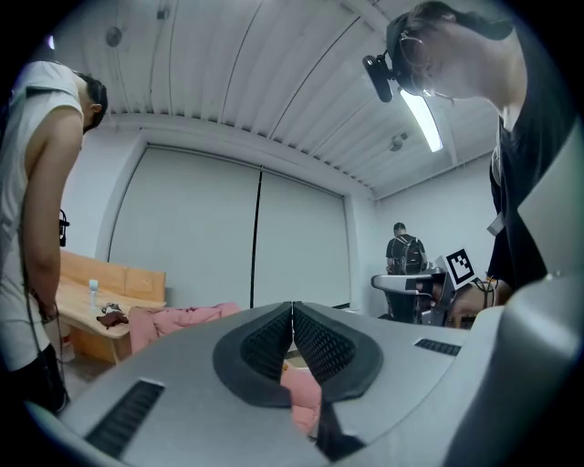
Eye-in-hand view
Of the spot at pixel <346, 130> and the spot at pixel <380, 301>, the one in front from the camera's view is the spot at pixel <346, 130>.
Relative to the camera, the spot at pixel <316, 262> sits at a depth of 6.5 ft.
Judging by eye, the spot at pixel <359, 247> is 7.4 ft from the camera.
From the spot at pixel <316, 262> to the spot at pixel <359, 247> it is 3.0 ft.
Going straight from the spot at pixel <393, 295> to the spot at pixel <380, 301> covers 9.2 ft.
The distance from the camera to the spot at pixel <393, 295> is 0.7 ft.
Judging by eye, the spot at pixel <189, 211> is 4.5 ft from the camera.
In this image, the depth of the spot at pixel <264, 213> is roughly 5.9 ft.
